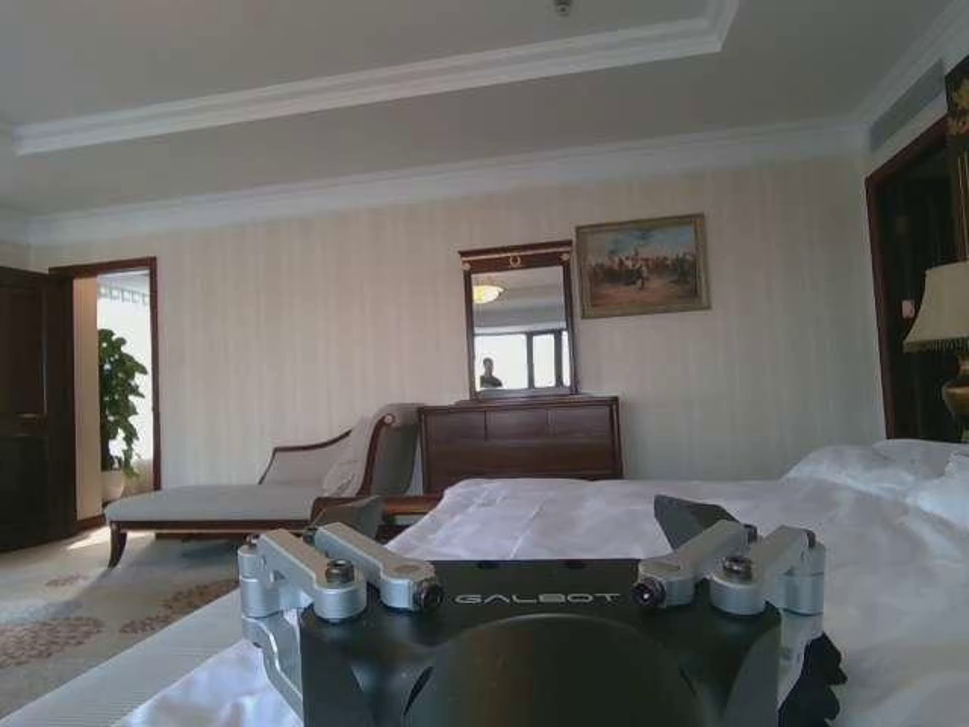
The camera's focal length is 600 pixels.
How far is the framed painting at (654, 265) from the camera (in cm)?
366.1
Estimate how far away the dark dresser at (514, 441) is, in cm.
337.2
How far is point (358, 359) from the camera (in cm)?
401.2
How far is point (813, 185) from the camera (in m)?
3.557
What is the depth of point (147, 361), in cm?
466.1
